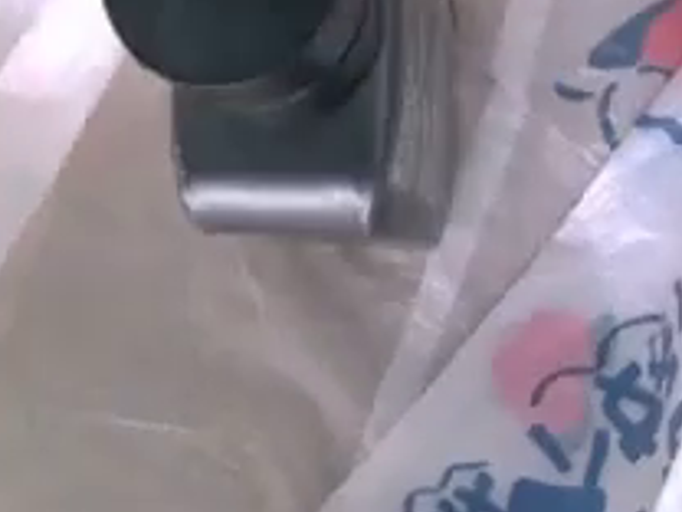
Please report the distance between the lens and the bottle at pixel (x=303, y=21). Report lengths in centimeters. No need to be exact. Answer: About 12 centimeters.
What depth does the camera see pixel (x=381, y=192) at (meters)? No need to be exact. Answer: About 0.15 meters.
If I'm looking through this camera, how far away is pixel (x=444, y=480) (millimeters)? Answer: About 242 millimeters.
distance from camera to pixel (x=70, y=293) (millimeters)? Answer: About 253 millimeters.
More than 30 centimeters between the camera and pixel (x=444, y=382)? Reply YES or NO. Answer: NO.
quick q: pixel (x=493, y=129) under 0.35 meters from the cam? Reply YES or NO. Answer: YES.
